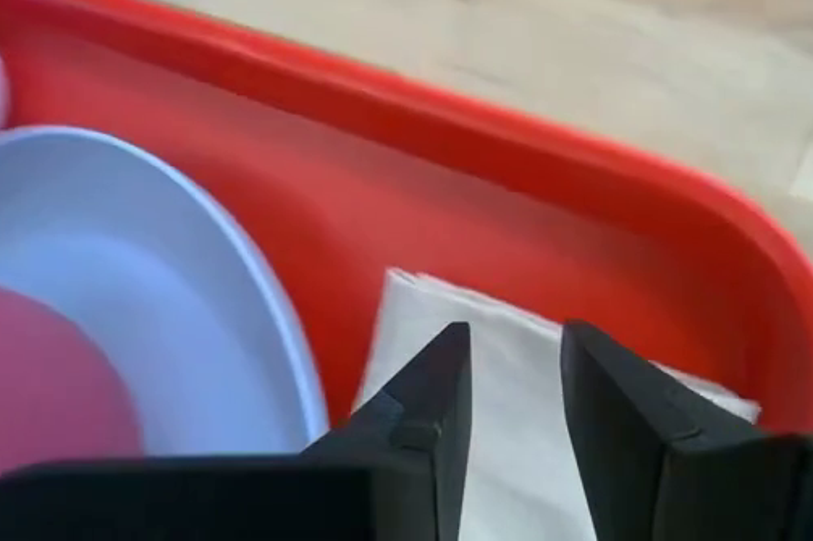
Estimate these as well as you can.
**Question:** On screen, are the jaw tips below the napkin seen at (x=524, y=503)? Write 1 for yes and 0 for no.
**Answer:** 0

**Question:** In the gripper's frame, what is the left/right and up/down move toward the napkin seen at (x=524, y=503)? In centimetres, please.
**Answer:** Right 0.9 cm, down 8.3 cm

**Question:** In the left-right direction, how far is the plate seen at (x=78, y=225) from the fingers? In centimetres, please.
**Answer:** Left 18.5 cm

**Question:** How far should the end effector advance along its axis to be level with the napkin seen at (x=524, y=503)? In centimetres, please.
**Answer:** 3.6 cm

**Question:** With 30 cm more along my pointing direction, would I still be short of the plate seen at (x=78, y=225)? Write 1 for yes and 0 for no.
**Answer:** 0

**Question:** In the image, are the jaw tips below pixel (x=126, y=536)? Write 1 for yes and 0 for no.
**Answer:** 0

